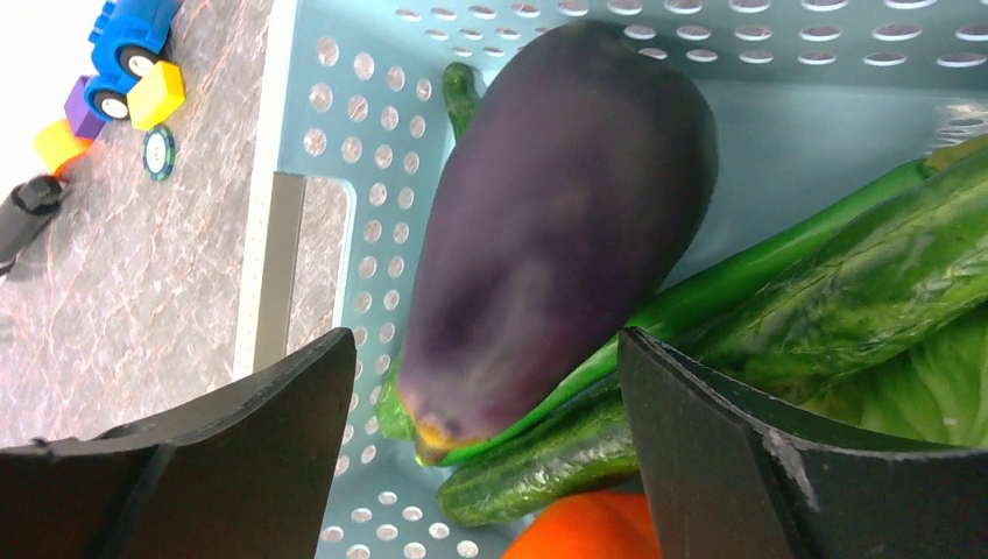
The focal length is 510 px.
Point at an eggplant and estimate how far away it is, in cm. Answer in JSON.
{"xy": [559, 221], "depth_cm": 12.4}
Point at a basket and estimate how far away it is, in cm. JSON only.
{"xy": [350, 140], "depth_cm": 18.0}
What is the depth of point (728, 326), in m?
0.12
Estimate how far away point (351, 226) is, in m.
0.19
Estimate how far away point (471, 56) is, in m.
0.19
